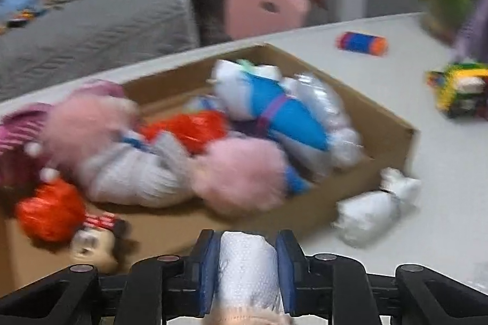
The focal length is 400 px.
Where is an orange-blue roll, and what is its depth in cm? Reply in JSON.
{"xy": [362, 43], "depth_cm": 54.6}
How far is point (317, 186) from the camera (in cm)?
25.6
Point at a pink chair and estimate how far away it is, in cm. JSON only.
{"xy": [267, 8], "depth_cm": 91.6}
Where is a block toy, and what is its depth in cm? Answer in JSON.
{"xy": [462, 91], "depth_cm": 36.7}
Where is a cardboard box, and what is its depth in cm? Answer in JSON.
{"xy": [390, 132], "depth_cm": 31.4}
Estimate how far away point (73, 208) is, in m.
0.274
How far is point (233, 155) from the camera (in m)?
0.276
